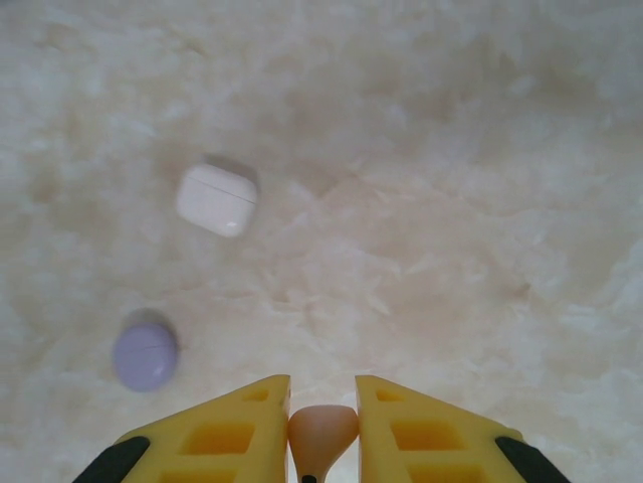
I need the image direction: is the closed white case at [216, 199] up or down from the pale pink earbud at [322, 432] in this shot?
up
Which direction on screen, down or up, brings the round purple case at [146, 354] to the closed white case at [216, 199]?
up
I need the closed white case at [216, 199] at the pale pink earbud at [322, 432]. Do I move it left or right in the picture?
right
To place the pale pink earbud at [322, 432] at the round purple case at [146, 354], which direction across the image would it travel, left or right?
left
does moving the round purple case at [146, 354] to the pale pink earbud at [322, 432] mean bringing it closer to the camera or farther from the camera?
closer
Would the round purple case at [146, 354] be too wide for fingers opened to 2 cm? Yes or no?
yes
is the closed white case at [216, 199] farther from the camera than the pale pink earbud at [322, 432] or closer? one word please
farther
